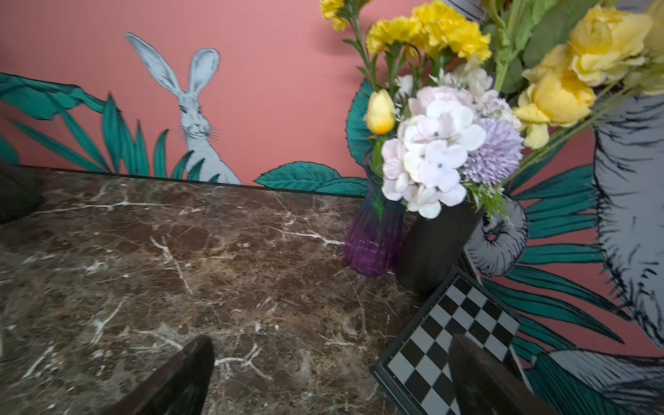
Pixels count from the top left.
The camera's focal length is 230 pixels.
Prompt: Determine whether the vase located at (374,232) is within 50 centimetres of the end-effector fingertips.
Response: yes

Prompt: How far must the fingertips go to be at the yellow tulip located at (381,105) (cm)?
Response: 23.9 centimetres

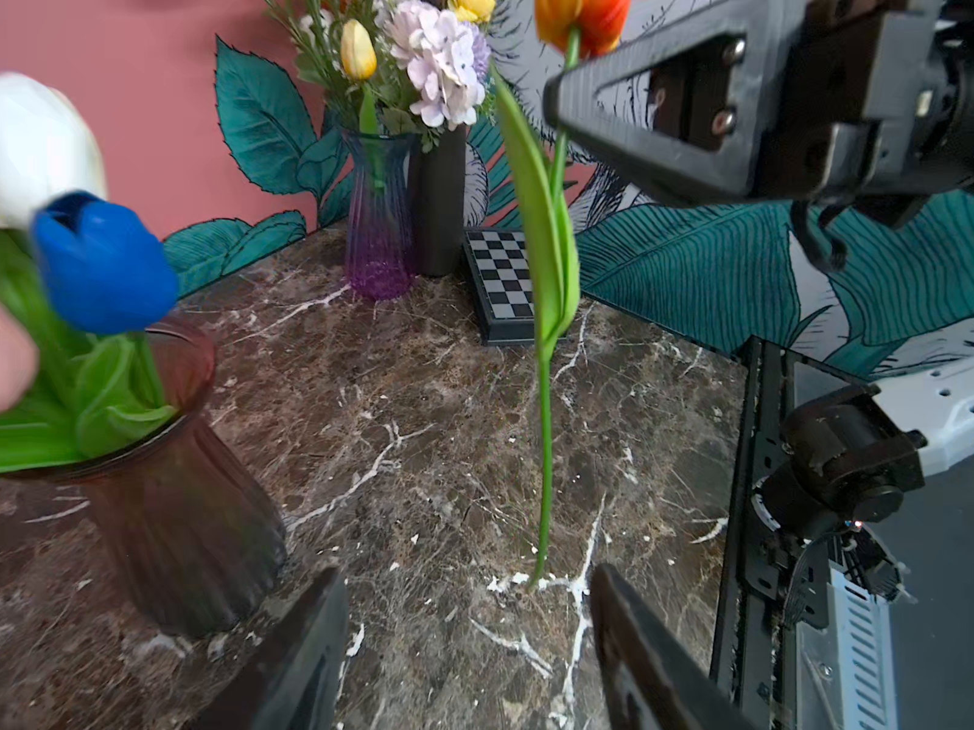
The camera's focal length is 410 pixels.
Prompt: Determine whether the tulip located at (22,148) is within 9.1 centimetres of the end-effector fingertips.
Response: no

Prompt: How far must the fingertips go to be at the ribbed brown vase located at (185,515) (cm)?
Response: 21.6 centimetres

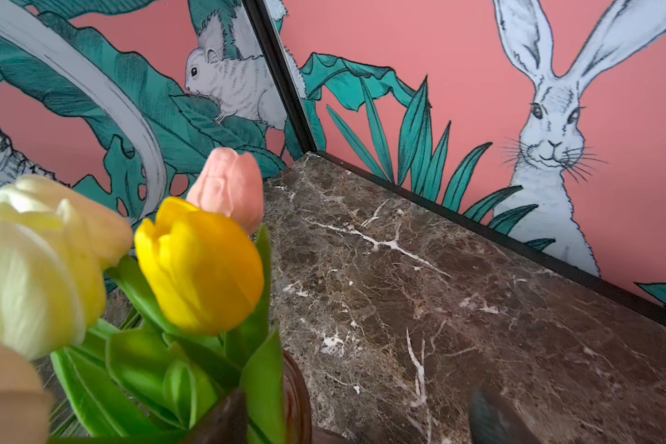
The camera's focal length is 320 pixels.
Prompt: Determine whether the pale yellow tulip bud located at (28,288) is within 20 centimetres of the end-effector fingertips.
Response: yes

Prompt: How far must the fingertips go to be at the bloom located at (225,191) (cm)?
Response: 10.2 centimetres

